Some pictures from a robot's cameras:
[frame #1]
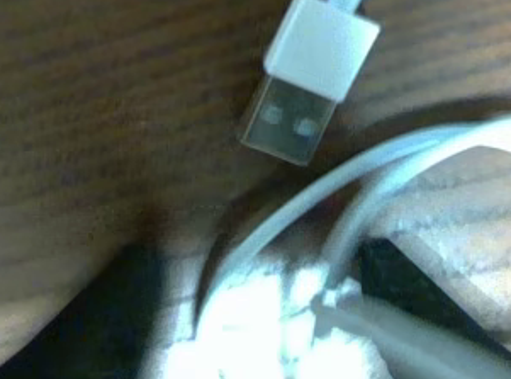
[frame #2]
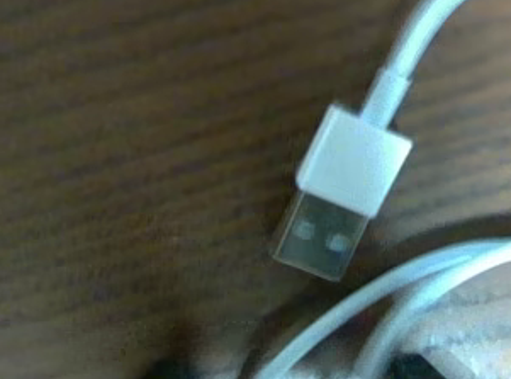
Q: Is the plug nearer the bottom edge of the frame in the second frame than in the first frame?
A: yes
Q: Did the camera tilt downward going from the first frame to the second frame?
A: no
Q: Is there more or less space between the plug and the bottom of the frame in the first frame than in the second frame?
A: more
